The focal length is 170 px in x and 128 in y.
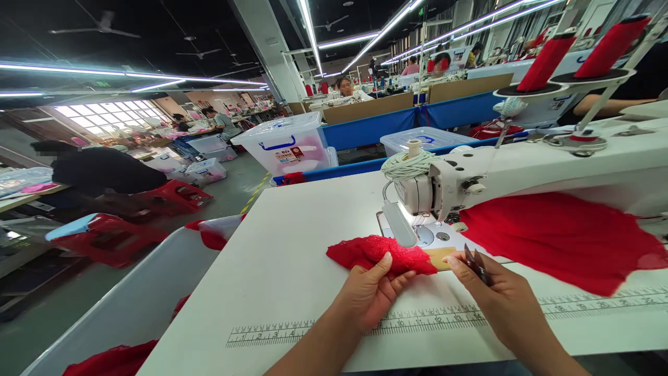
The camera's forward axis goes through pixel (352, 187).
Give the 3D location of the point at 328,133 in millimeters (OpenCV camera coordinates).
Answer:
(-221, -656, 1528)

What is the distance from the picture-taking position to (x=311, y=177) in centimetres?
69.1

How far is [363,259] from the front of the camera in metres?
0.268

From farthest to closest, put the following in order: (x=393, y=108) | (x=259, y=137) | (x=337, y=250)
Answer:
(x=393, y=108) > (x=259, y=137) > (x=337, y=250)

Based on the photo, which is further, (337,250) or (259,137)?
(259,137)

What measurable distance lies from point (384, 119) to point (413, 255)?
1.621 meters

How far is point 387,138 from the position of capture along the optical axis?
4.108 ft

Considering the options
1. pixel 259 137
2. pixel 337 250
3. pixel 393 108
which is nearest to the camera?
pixel 337 250

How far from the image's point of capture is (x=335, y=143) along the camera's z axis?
1743mm

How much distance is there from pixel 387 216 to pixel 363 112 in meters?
1.488

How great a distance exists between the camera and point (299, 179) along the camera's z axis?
0.709 m

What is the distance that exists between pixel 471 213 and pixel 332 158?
88.6 cm

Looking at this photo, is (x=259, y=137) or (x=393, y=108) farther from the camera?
(x=393, y=108)

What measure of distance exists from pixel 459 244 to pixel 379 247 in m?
0.163

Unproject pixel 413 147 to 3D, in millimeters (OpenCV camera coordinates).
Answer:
(73, -61, 197)

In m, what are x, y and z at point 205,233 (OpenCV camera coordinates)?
(-0.694, 0.295, 0.785)

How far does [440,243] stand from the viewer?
0.322m

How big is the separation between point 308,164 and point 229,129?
4148 millimetres

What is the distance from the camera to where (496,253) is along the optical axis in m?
0.285

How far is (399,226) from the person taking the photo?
0.225 metres

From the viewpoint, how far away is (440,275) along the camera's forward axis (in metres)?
0.267

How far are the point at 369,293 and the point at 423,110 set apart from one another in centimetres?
187.6
